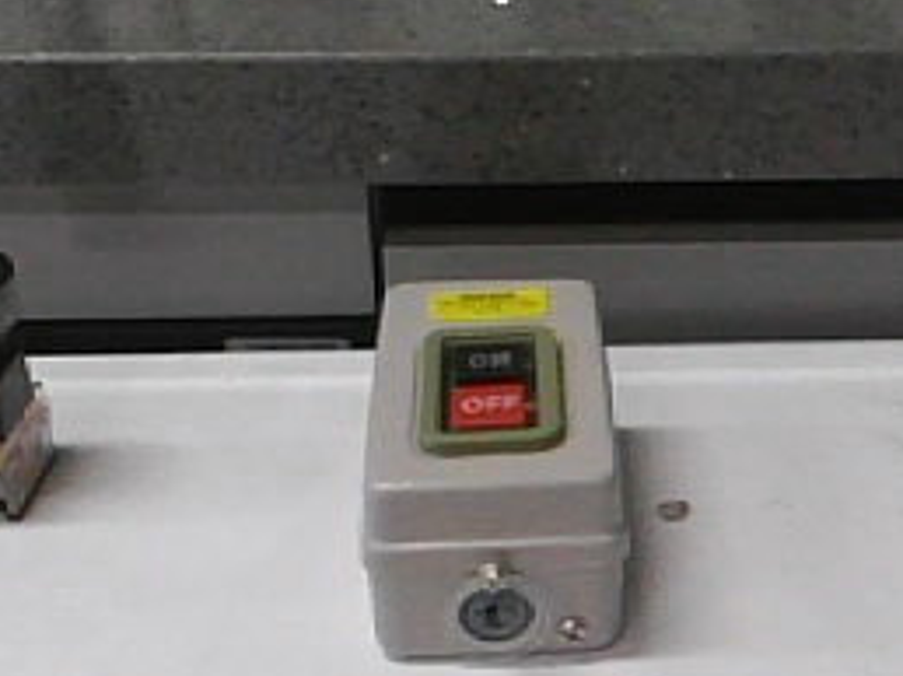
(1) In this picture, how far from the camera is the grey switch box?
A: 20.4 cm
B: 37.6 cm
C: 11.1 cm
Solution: B
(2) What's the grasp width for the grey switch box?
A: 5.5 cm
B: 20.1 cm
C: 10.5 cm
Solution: A
